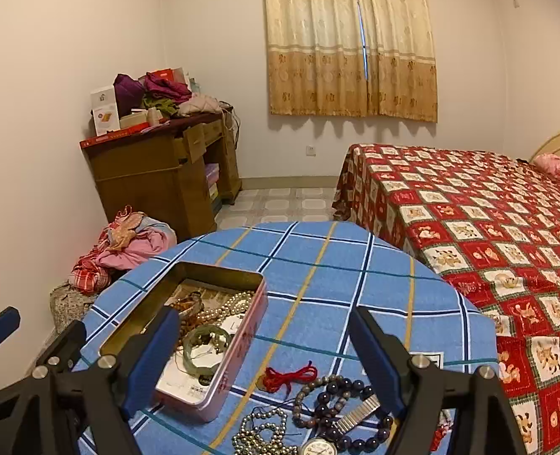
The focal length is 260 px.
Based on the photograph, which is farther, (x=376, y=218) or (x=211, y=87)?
(x=211, y=87)

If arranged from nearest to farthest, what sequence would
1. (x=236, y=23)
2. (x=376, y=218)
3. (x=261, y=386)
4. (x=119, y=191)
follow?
(x=261, y=386), (x=376, y=218), (x=119, y=191), (x=236, y=23)

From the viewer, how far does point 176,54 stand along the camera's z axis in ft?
5.871

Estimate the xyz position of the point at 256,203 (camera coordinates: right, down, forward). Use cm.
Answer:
(-19.8, -19.9, 213.1)

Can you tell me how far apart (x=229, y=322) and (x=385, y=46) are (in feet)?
7.471

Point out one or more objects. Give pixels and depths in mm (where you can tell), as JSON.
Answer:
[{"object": "silver bead chain", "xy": [265, 443]}, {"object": "green bangle", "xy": [206, 351]}, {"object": "blue plaid cloth", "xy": [332, 274], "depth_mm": 387}, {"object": "red cord", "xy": [292, 376]}, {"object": "wristwatch", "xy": [317, 454], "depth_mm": 160}, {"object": "open metal tin", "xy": [230, 361], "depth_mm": 233}]

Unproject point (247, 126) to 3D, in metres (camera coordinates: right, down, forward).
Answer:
(-0.277, -0.900, 2.139)

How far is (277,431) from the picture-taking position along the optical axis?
18.7cm

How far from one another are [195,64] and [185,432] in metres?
2.424

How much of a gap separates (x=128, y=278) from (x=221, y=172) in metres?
1.696

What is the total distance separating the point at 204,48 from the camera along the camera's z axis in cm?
177.2

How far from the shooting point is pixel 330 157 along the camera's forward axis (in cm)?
223.6

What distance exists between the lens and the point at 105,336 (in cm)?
27.5

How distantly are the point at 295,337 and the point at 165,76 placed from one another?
188.3cm

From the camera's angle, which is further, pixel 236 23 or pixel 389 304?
pixel 236 23

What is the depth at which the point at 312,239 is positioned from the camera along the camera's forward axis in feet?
1.552

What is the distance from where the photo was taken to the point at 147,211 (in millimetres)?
1259

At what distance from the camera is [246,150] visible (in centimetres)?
226.2
